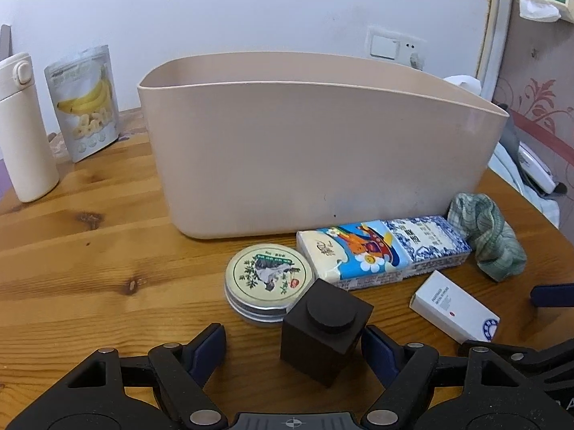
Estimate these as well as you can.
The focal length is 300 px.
Prompt: Leave the leftmost of the two items and take the other. Which one gets taken, the colourful tissue pack or the banana snack pouch?
Response: the colourful tissue pack

Prompt: Pushing the colourful tissue pack over toward the banana snack pouch: right or left, camera view?
Response: left

Prompt: A person facing toward the camera: which side of the green scrunchie is the small black block seen at (323, 328) on for them, left or right?
Response: right

Prompt: Suppose the colourful tissue pack were placed in the small black block seen at (323, 328)'s spot. Would it appear smaller in the camera image than it does now?
Response: no

Prompt: If this photo were printed as a transparency, would the green scrunchie appear on the right or left when viewed face-up?
Response: right

